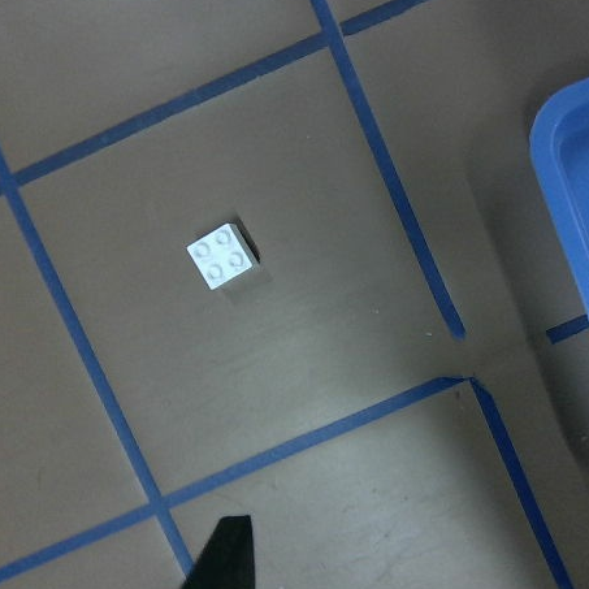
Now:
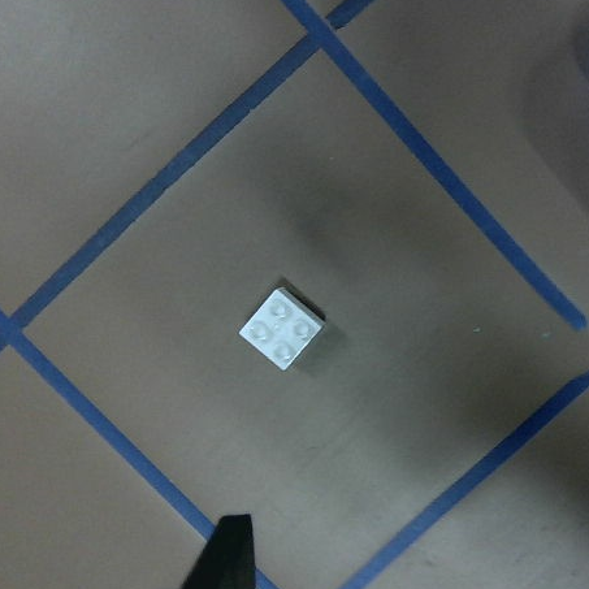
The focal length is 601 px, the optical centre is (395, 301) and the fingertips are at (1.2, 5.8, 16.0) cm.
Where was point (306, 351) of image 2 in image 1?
[234, 280]
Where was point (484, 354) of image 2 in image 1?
[375, 333]
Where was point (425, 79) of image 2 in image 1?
[401, 99]
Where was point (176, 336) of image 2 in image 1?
[136, 234]
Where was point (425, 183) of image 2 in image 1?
[375, 181]
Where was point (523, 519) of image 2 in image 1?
[360, 477]
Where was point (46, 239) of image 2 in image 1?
[63, 122]
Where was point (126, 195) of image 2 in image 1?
[138, 110]
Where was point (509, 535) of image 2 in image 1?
[345, 486]
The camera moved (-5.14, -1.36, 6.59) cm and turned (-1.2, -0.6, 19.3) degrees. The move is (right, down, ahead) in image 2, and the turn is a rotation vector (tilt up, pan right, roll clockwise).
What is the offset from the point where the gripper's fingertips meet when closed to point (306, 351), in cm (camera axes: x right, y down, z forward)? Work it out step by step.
In image 1: (234, 280)
Lens distortion: small
Without the rotation = (234, 280) rotated by (1.2, 0.6, -19.3) degrees = (241, 321)
Disparity in x = 241 − 306 = -65 px
Pixels from centre = 241 − 395 = -154 px
Depth = (focal length × move right − pixels from centre × move ahead) ÷ disparity = (601 × (-5.14) − (-154) × 6.59) ÷ (-65) = (-3089.14 − (-1014.86)) ÷ (-65) = -2074.28 ÷ (-65) = 31.9 cm
Right of the camera = (x − centre x) × depth ÷ focal length = (306 − 395) × 31.9 ÷ 601 = -4.7 cm
Down from the camera = (y − centre y) × depth ÷ focal length = (351 − 301) × 31.9 ÷ 601 = 2.7 cm
Offset = (right, down, depth) − fingertips = (-4.7, 2.7, 31.9) − (1.2, 5.8, 16.0) = (-5.9, -3.1, 15.9) cm
Is that point where the fingertips would close? no
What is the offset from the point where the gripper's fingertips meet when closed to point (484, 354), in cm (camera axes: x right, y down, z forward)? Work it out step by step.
In image 1: (375, 333)
Lens distortion: small
Without the rotation = (375, 333) rotated by (1.2, 0.6, -19.3) degrees = (391, 324)
Disparity in x = 391 − 484 = -93 px
Pixels from centre = 391 − 395 = -4 px
Depth = (focal length × move right − pixels from centre × move ahead) ÷ disparity = (601 × (-5.14) − (-4) × 6.59) ÷ (-93) = (-3089.14 − (-26.36)) ÷ (-93) = -3062.78 ÷ (-93) = 32.9 cm
Right of the camera = (x − centre x) × depth ÷ focal length = (484 − 395) × 32.9 ÷ 601 = 4.9 cm
Down from the camera = (y − centre y) × depth ÷ focal length = (354 − 301) × 32.9 ÷ 601 = 2.9 cm
Offset = (right, down, depth) − fingertips = (4.9, 2.9, 32.9) − (1.2, 5.8, 16.0) = (3.7, -2.9, 16.9) cm
Is that point where the fingertips would close? no
